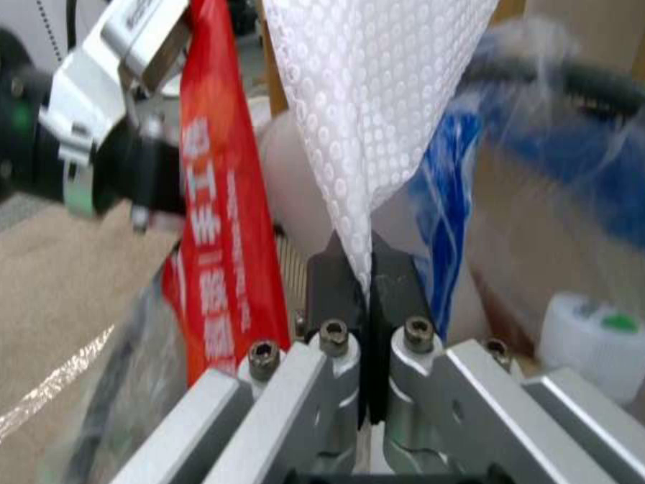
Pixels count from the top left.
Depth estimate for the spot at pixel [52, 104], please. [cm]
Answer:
15.6 cm
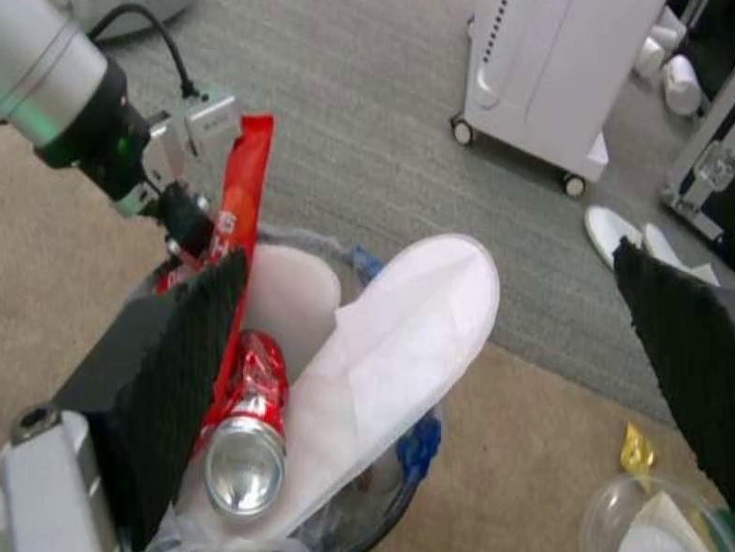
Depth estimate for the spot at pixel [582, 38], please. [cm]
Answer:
86.5 cm
